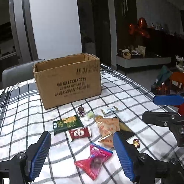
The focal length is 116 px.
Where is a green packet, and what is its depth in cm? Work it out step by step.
Position in the image: (67, 124)
Endpoints: (53, 128), (80, 120)
Size in the image = √((80 − 53)² + (128 − 120)²) = 28 px
Actual size ≈ 8.8 cm
Distance from the camera = focal length × actual size / size in the image = 116 × 8.8 / 28 = 36.5 cm
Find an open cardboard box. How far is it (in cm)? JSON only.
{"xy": [68, 83], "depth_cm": 39.1}
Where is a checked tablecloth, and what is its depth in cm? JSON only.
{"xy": [31, 111], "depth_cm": 42.6}
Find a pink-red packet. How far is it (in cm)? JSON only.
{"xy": [94, 162], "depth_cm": 22.2}
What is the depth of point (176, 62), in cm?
268.9
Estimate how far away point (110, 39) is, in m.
2.491
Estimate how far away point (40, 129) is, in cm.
34.0
